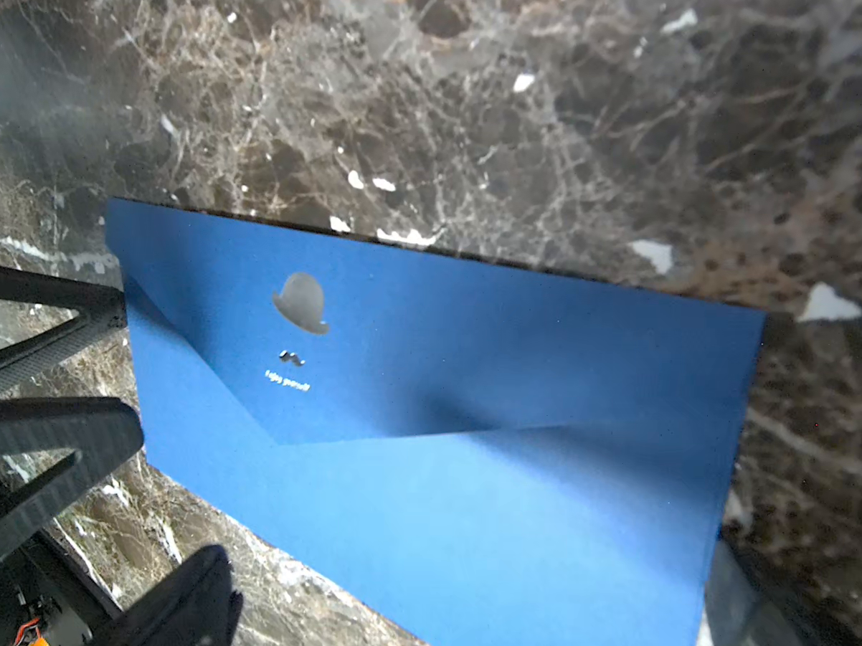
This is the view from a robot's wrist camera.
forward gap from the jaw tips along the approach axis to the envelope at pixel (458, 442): 3.0 cm
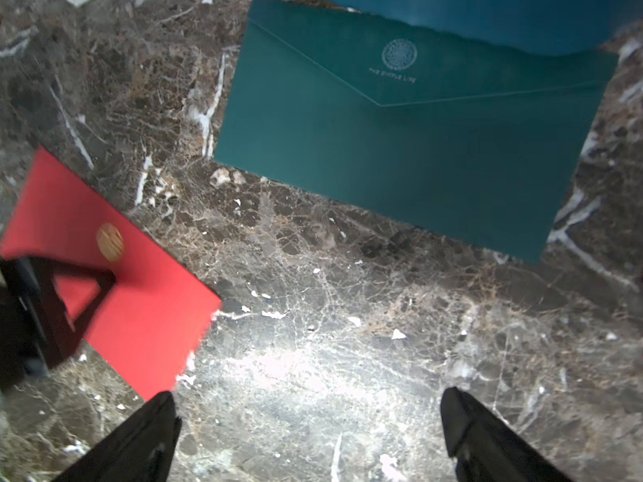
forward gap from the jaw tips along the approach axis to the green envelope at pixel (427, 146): 11.4 cm
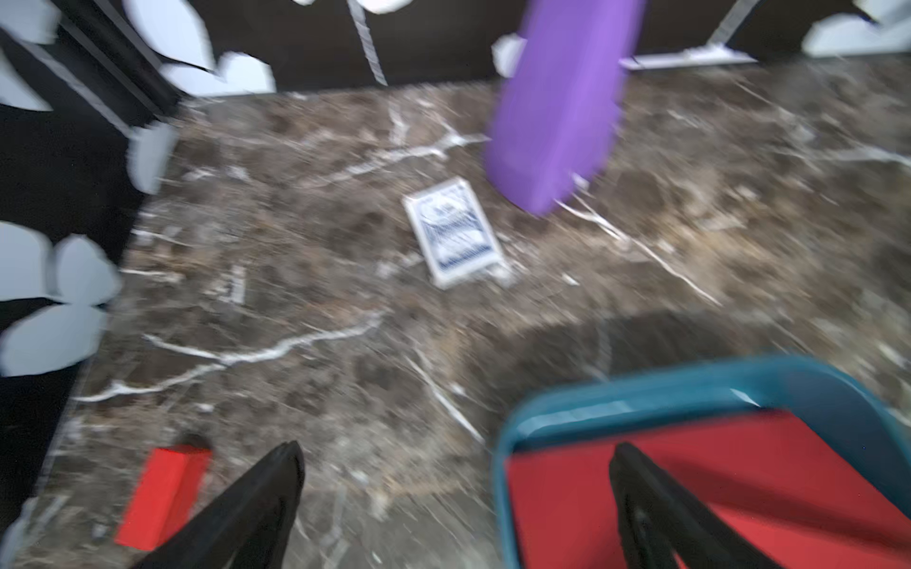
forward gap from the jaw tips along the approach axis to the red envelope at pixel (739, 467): 7.1 cm
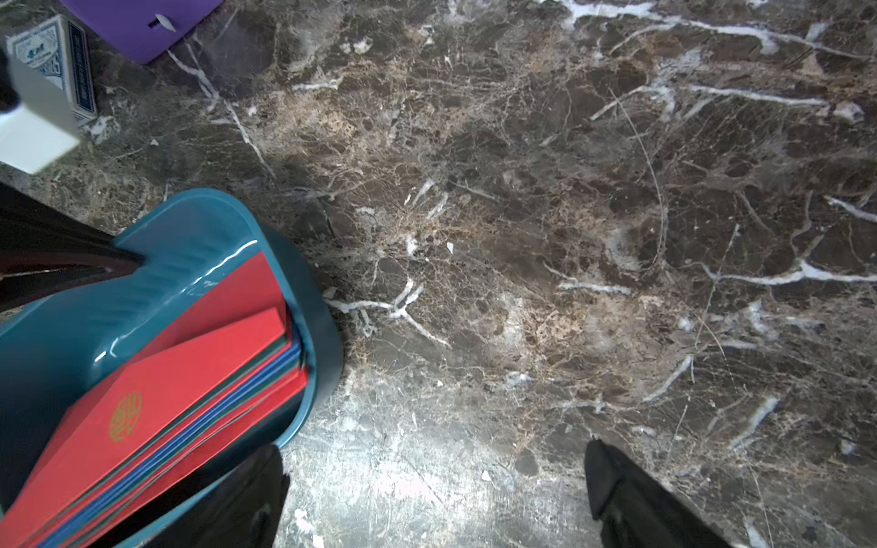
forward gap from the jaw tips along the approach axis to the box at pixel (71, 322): 12.9 cm
